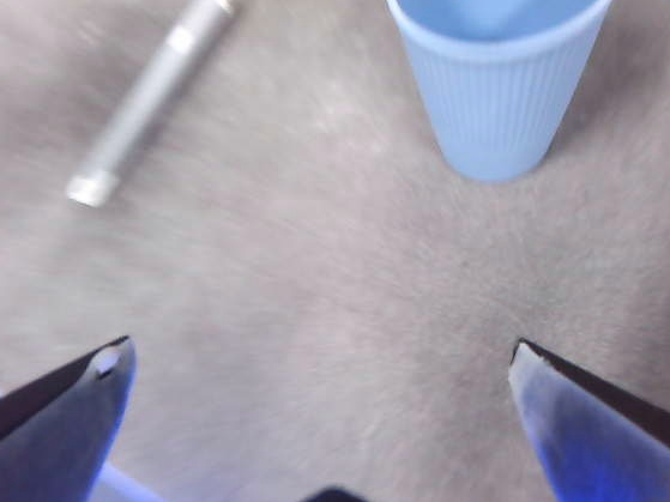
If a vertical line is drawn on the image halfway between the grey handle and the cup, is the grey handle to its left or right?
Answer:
left
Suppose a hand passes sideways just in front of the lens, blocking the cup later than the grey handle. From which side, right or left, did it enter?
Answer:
left
